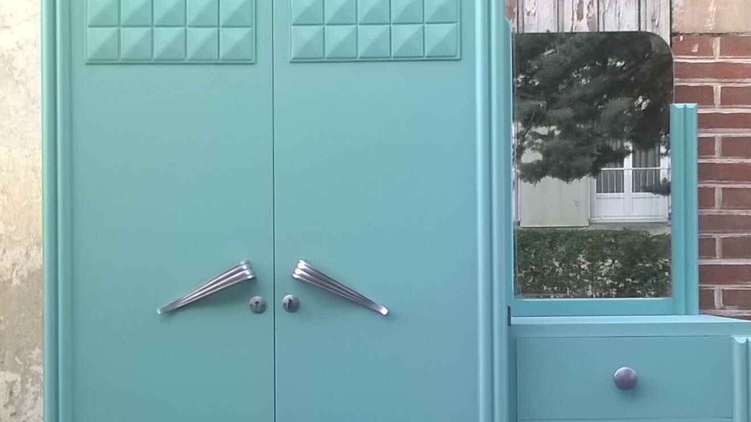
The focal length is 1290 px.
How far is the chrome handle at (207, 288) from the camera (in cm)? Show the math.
Edge pixels: (159, 315), (252, 268)
True size ≈ 21.5 cm
Size in the image = sqrt((252 - 159)^2 + (315 - 268)^2) = 104 px
Depth = focal length * true size / size in the image = 1290 * 21.5 / 104 = 266.7 cm
